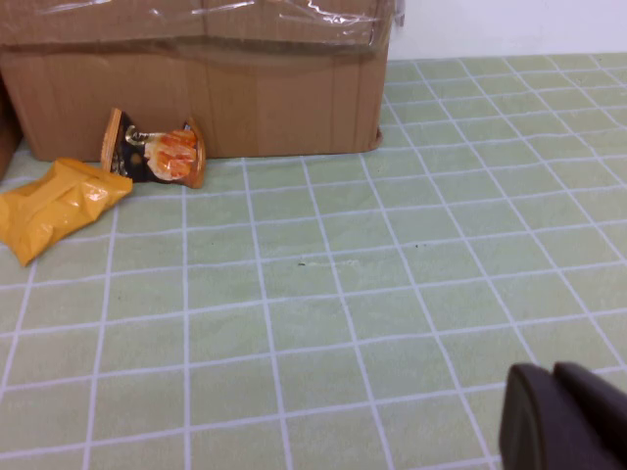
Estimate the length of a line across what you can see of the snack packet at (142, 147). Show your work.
Actual size ≈ 7.5 cm
Edge pixels: (103, 142), (204, 156)
Apparent size = sqrt((204 - 103)^2 + (156 - 142)^2) = 102 px
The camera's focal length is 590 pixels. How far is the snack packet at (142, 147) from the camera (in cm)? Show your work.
Distance = focal length * actual size / apparent size = 590 * 7.5 / 102 = 43.4 cm
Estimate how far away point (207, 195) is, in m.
0.46
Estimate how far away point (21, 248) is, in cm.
39.9
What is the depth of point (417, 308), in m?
0.38
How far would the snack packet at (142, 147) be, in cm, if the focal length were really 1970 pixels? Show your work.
Distance = focal length * actual size / apparent size = 1970 * 7.5 / 102 = 144.9 cm
